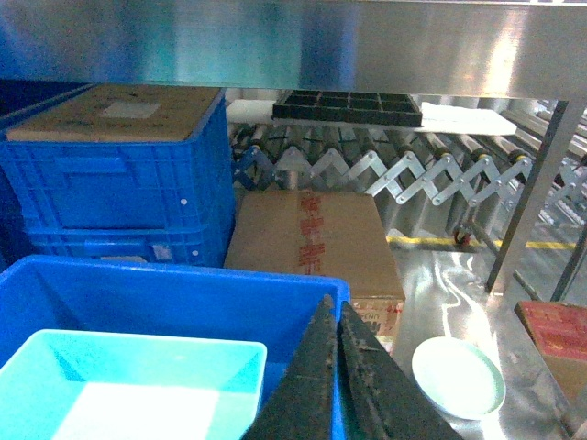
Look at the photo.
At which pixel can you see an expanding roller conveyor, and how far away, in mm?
(412, 170), 1089 mm
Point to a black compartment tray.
(348, 108)
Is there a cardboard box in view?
yes
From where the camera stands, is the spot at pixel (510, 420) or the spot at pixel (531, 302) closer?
the spot at pixel (510, 420)
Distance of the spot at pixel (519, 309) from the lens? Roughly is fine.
1032 mm
